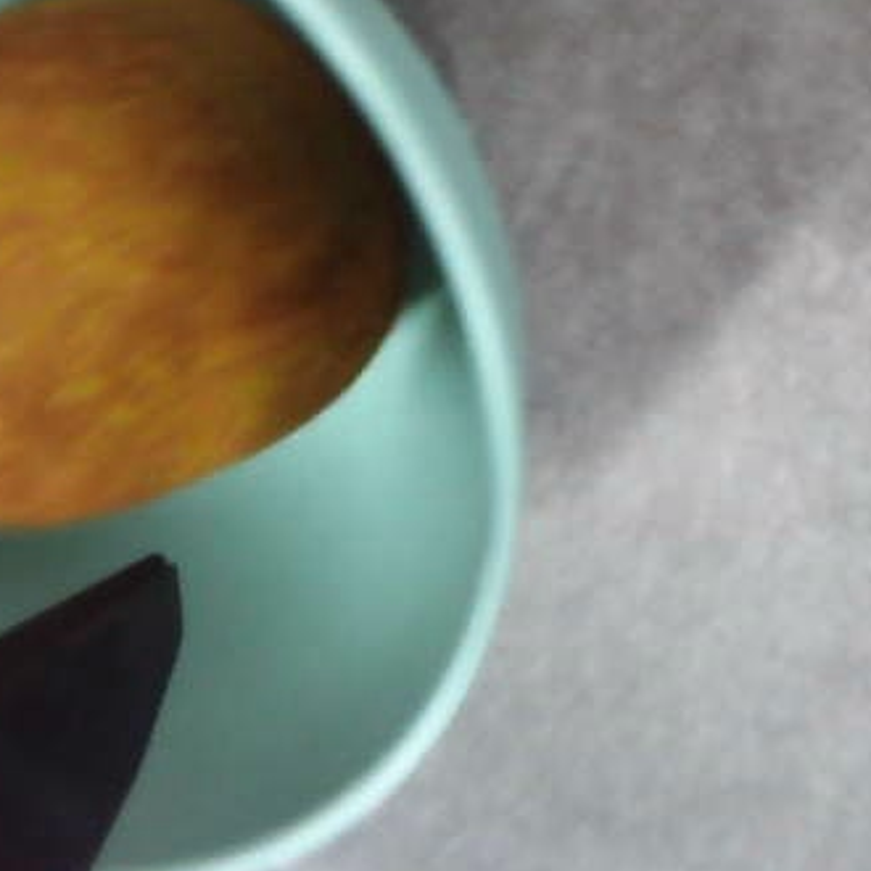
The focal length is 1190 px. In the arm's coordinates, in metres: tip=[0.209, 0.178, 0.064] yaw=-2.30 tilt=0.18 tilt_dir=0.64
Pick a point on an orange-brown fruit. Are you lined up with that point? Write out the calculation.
Orange-brown fruit: pixel (64, 244)
Going straight down, the gripper lands at: (675, 417)
Gap right in the picture ≈ -0.057 m
Gap up in the picture ≈ 0.034 m
Picture right, in the arm's axes = (cos(yaw), sin(yaw)) = (cos(-2.30), sin(-2.30)) = (-0.666, -0.746)
Picture up, in the arm's axes = (-sin(yaw), cos(yaw)) = (0.746, -0.666)
Move = gap right * picture right + gap up * picture up = -0.057 * (-0.666, -0.746) + 0.034 * (0.746, -0.666) = (0.063, 0.020) m
Goal = tip + move = (0.209, 0.178) + (0.063, 0.020) = (0.272, 0.198) m
Length of the move = sqrt(0.063^2 + 0.020^2) = 0.066 m
Lined up (within 0.02 m)? 0.066 >= 0.02, so no
